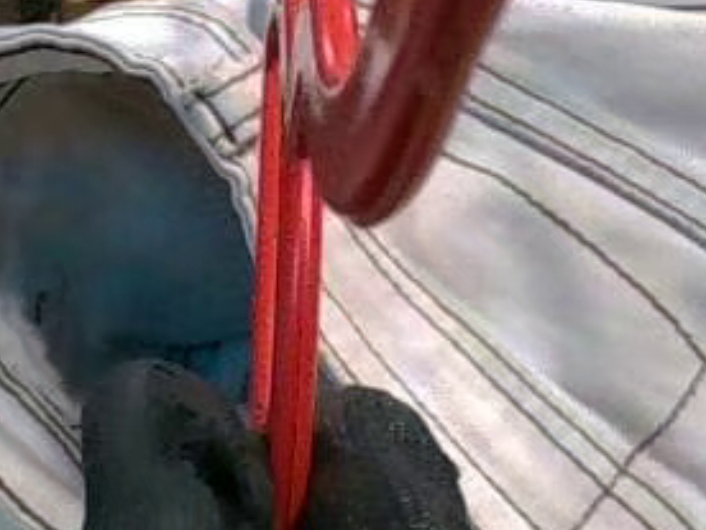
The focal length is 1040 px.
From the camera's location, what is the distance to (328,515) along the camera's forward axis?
73 millimetres

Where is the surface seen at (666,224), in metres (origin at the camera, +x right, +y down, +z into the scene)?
(0.058, -0.007, 0.207)

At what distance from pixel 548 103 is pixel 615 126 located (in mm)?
13

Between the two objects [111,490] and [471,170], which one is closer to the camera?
[111,490]

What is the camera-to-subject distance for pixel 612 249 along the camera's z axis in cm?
20.5

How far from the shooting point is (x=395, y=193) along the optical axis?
6.2cm

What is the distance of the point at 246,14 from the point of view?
0.207m

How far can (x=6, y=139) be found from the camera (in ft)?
0.712

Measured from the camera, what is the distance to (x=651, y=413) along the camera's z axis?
0.198 meters

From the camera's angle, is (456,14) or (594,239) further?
(594,239)

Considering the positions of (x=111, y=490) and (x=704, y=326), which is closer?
(x=111, y=490)

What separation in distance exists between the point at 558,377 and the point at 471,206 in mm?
36

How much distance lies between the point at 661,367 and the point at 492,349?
3.2cm

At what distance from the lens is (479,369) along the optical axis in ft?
0.625

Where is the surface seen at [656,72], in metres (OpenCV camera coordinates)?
(0.057, -0.036, 0.212)

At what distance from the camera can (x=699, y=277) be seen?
0.205 m

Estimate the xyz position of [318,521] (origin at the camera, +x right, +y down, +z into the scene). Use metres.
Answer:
(-0.002, 0.018, 0.074)

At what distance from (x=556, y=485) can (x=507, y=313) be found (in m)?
0.032

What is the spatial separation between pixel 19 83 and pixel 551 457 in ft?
0.409

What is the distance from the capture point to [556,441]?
19.1 centimetres

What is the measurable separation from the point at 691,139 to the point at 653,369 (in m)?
0.045
